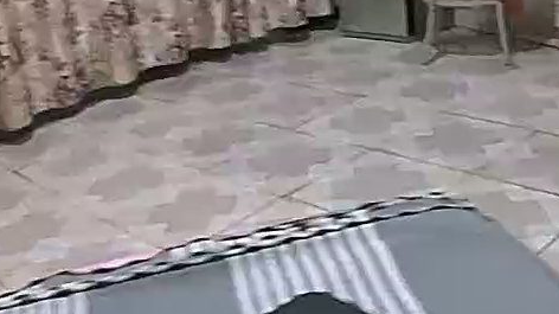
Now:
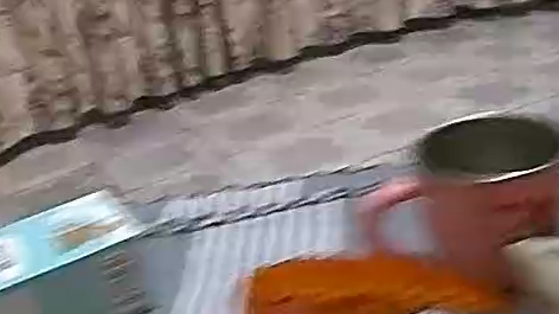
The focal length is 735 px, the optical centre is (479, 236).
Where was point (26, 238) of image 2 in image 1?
out of view
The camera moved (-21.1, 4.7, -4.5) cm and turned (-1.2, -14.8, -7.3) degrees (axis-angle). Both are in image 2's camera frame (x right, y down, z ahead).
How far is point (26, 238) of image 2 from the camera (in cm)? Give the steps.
Match in image 1: out of view, so can't triangulate
Depth ≈ 33.8 cm
